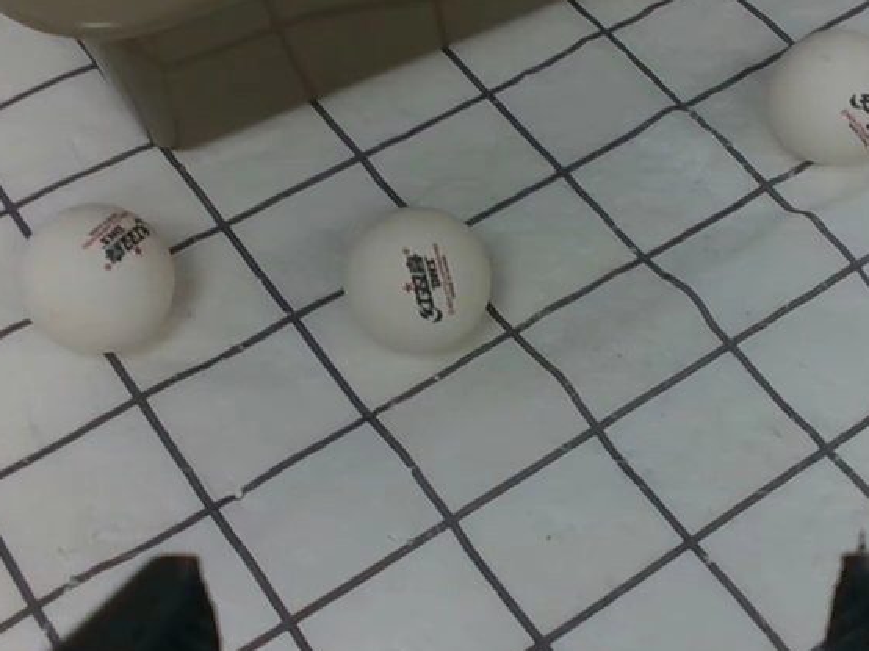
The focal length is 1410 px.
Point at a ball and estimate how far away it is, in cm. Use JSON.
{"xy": [99, 277], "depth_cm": 36.5}
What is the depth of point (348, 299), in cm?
40.4
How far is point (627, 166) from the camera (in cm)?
43.7
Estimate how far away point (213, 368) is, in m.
0.39
